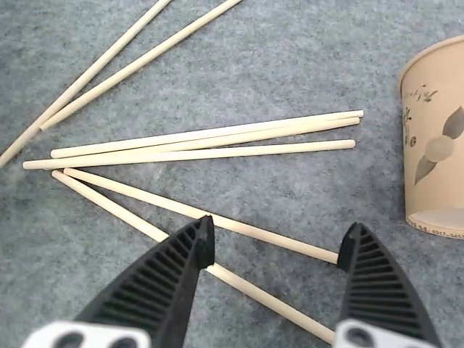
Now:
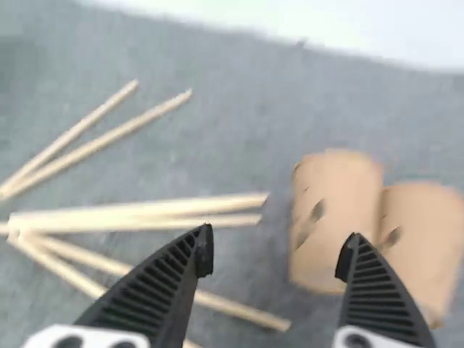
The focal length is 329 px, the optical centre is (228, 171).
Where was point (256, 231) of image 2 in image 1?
[351, 156]
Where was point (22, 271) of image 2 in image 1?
[72, 211]
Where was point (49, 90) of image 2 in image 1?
[83, 1]
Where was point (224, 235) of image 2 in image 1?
[307, 164]
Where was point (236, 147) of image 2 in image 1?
[317, 49]
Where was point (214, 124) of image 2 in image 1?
[285, 22]
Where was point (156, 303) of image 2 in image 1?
on the gripper
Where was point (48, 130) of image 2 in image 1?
[86, 47]
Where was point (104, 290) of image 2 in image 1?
[165, 232]
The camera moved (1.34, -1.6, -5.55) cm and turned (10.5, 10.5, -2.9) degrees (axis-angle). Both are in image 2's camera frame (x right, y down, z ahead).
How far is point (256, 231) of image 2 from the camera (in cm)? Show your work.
Same point in image 1: (351, 156)
Lens distortion: small
Without the rotation = (351, 156) rotated by (-10.5, -10.5, 2.9) degrees = (286, 221)
Shift in x = 286 - 256 = 30 px
Pixels from centre = 286 - 228 = 58 px
Depth = (focal length · move right - pixels from centre · move ahead) / shift = (329 · 1.34 - 58 · (-5.55)) / 30 = (440.86 - (-321.9)) / 30 = 762.76 / 30 = 25.4 cm
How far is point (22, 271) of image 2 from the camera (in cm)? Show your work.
Same point in image 1: (72, 211)
Lens distortion: small
Without the rotation = (72, 211) rotated by (-10.5, -10.5, 2.9) degrees = (-23, 272)
Shift in x = -23 - 22 = -45 px
Pixels from centre = -23 - 228 = -251 px
Depth = (focal length · move right - pixels from centre · move ahead) / shift = (329 · 1.34 - (-251) · (-5.55)) / (-45) = (440.86 - 1393.05) / (-45) = -952.19 / (-45) = 21.2 cm
